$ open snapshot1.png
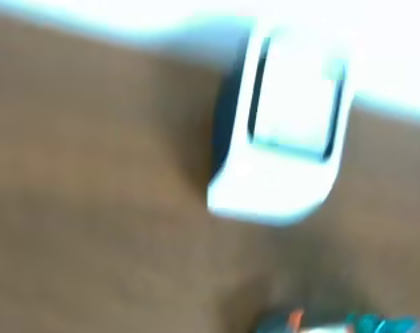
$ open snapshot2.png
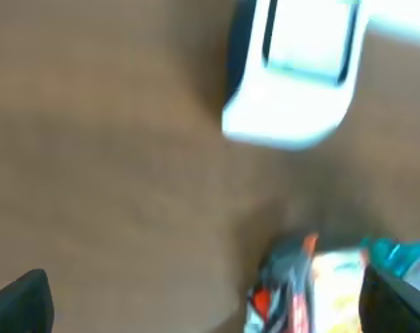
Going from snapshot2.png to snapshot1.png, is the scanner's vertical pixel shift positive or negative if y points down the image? positive
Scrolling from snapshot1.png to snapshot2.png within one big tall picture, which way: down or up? down
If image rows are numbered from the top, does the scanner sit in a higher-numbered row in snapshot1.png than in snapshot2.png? yes
